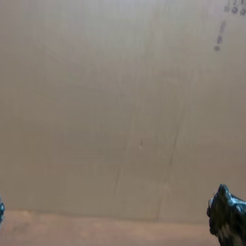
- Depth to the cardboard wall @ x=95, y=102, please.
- 57.7 centimetres
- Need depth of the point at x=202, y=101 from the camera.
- 63.3 centimetres
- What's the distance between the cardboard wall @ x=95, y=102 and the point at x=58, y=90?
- 10.0 centimetres
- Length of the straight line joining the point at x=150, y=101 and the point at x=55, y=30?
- 30.0 centimetres
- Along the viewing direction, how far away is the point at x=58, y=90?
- 55.2 centimetres
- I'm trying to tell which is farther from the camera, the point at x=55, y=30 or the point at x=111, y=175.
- the point at x=111, y=175
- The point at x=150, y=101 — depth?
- 60.5 centimetres
